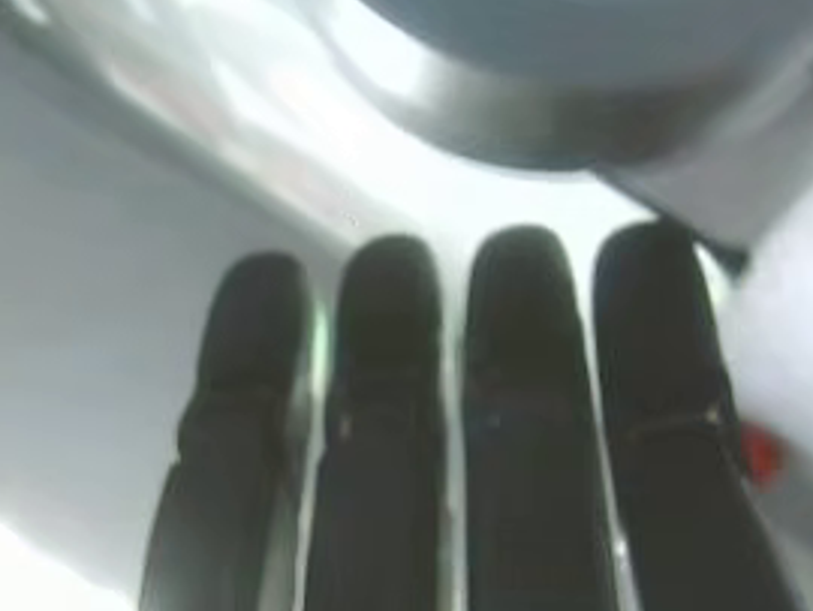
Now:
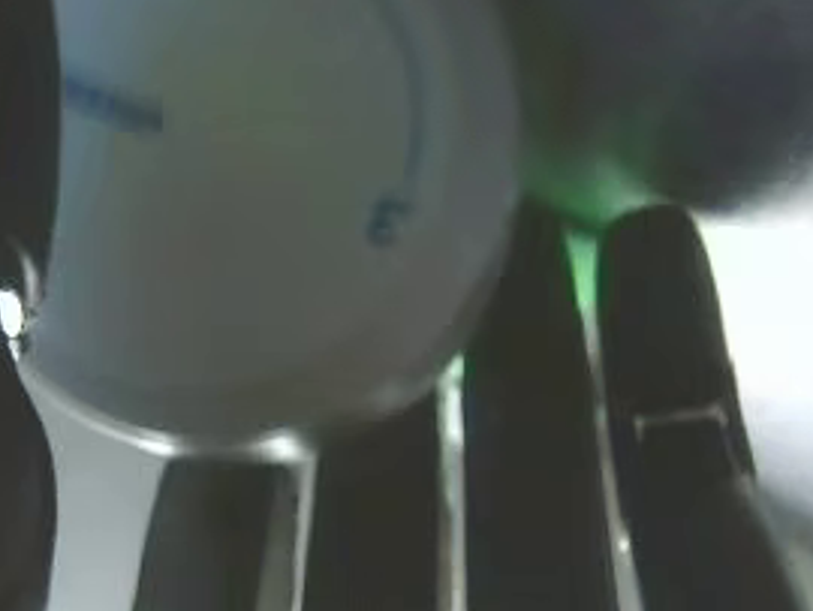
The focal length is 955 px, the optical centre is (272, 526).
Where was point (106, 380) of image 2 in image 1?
out of view
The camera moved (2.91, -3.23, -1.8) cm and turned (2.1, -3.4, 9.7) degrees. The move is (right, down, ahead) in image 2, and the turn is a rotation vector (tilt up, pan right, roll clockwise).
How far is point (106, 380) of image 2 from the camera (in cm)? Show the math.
Match in image 1: out of view, so can't triangulate
Estimated depth ≈ 10.0 cm
